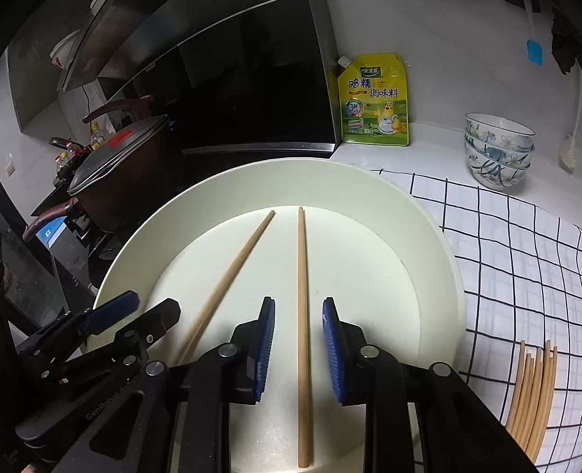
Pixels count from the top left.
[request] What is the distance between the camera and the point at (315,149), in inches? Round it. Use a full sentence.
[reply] The depth of the point at (315,149) is 17 inches.
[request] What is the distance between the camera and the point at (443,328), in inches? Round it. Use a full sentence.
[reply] The depth of the point at (443,328) is 4 inches.
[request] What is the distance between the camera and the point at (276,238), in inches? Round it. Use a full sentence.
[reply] The depth of the point at (276,238) is 10 inches.
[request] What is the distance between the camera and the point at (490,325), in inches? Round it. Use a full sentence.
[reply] The depth of the point at (490,325) is 6 inches.
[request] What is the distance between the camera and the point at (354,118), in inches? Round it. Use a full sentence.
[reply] The depth of the point at (354,118) is 15 inches.
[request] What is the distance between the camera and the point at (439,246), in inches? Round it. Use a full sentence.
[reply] The depth of the point at (439,246) is 5 inches.
